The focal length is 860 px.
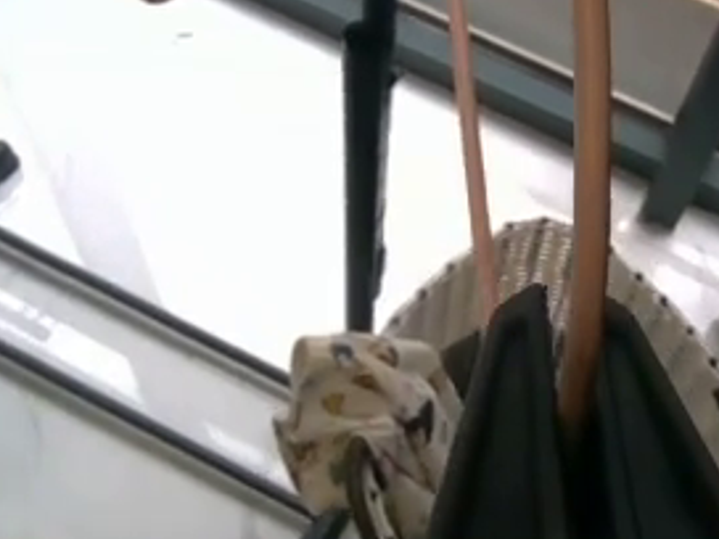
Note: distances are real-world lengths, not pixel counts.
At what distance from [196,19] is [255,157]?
12.86 inches

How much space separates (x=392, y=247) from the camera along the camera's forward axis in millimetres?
1331

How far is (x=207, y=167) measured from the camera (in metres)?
1.405

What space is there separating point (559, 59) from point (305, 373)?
3.217 ft

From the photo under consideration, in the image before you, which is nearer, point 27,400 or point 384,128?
point 384,128

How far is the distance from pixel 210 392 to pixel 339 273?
26.1cm

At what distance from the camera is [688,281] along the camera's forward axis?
4.256ft

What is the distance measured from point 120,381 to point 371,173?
2.311 feet

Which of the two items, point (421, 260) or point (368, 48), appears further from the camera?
point (421, 260)

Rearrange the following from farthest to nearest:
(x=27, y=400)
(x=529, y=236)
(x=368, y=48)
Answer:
(x=27, y=400) → (x=529, y=236) → (x=368, y=48)

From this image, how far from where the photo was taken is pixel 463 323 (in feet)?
2.833

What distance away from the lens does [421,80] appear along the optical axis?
4.995 feet

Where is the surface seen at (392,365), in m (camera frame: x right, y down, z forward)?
(0.027, 0.076, 0.676)

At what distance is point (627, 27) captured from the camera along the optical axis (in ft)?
4.280

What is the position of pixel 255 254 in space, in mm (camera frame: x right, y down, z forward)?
(-150, -20, 1318)

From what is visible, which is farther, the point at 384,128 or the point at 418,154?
the point at 418,154

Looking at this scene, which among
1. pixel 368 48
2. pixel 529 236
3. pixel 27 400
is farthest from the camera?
pixel 27 400

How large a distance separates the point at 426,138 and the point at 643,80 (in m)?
0.366

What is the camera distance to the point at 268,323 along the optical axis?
1.256m

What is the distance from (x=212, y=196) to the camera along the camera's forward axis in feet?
4.511

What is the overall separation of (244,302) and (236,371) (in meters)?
0.112

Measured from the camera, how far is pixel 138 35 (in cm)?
156.0

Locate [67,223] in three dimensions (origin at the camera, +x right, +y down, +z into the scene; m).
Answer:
(-0.423, -0.065, 1.341)
